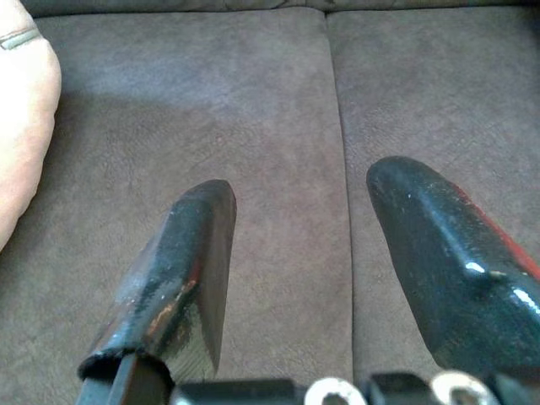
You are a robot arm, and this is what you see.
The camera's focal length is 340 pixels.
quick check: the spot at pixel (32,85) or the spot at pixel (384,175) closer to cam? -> spot at pixel (384,175)
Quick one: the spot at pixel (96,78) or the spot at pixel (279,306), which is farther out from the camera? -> spot at pixel (96,78)
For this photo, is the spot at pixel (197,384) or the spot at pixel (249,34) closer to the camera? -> spot at pixel (197,384)
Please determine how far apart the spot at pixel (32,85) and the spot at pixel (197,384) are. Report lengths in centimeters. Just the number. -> 32.3
